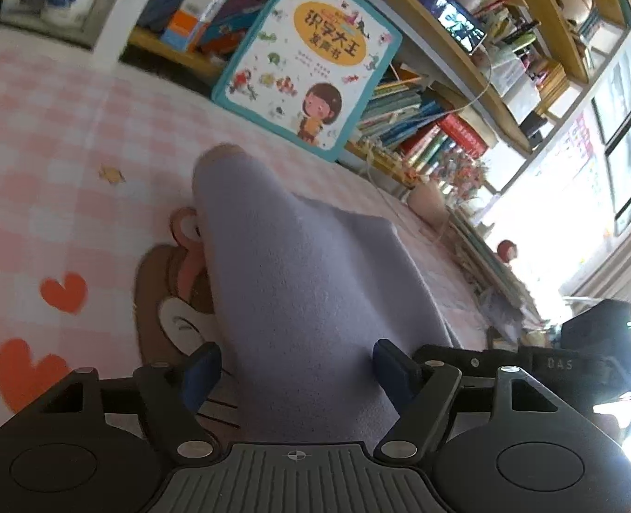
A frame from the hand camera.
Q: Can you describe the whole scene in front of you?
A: My dark gripper is over a pink checked surface printed with hearts and a cartoon animal, with a piece of pale purple fabric between its fingers. Behind it are wooden shelves filled with books and assorted items, along with a children's board or book showing a cartoon child. Bright light comes in from the right.
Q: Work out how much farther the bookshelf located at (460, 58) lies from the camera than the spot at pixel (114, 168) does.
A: It's 33.1 cm deeper.
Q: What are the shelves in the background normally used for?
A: They are normally used for storing and displaying books and other items.
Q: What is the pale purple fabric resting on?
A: A pink checked surface
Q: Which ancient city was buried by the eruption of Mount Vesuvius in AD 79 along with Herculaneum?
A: Pompeii was buried by that eruption along with Herculaneum.
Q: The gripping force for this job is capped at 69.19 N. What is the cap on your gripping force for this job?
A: The gripping force is capped at 69.19 N.
